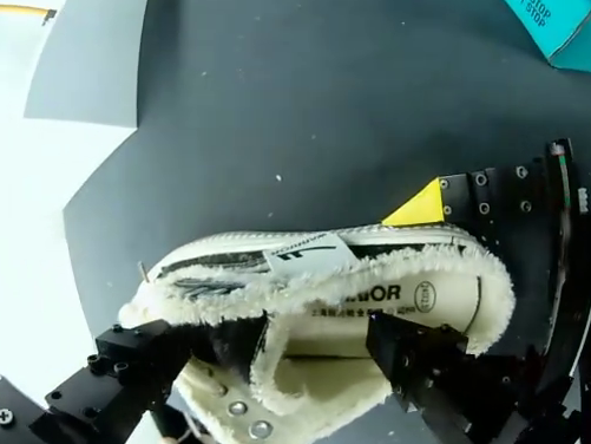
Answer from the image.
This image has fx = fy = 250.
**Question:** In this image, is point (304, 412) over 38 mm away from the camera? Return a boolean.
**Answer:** True

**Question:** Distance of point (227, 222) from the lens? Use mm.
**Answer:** Maybe 187 mm.

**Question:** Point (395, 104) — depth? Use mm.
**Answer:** 132 mm or so.

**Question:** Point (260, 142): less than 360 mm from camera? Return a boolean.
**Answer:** True

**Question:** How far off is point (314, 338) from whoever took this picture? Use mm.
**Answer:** About 141 mm.

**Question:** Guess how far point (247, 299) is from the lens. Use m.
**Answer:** It's 0.080 m away.

